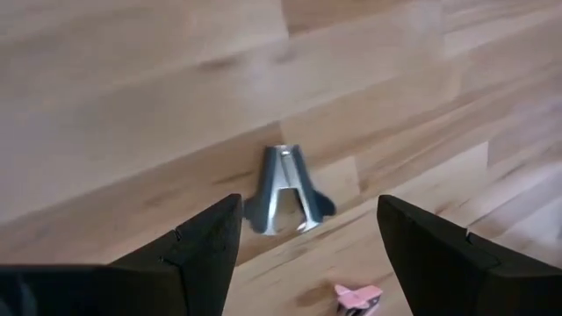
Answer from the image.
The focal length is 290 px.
Along the camera's viewing axis, the dark staple remover at <267, 184> is 16.5 cm out.
From the viewpoint of this photo, the spot at <456, 67> is 21.5 cm away.
The spot at <338, 239> is at a depth of 22.7 cm.
Measured from the camera, the closer of the spot at <483, 126> and the spot at <215, 115> is the spot at <215, 115>.
The z-distance from the camera to the spot at <61, 192> is 14.1 cm.
In the real scene, the spot at <456, 67> and the spot at <299, 104> are separated by 13.4 cm, point to point.
